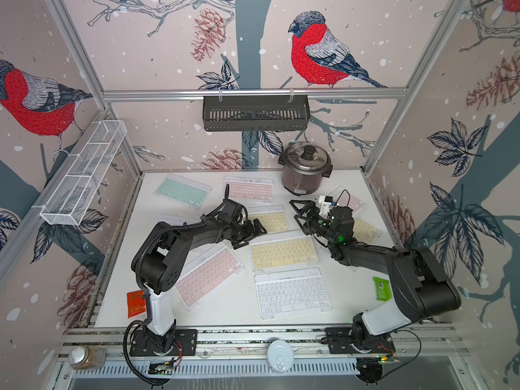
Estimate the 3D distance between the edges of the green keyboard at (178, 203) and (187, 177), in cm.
15.2
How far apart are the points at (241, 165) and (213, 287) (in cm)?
63.8
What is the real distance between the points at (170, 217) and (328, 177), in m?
0.708
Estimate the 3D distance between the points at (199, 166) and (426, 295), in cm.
104.3
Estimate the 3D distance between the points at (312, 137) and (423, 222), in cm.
55.9
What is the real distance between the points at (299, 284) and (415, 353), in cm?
37.2
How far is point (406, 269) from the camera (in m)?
0.477
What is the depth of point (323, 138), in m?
1.141
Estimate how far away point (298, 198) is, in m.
1.115
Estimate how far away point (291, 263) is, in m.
0.898
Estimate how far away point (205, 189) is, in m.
1.155
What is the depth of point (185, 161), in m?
1.239
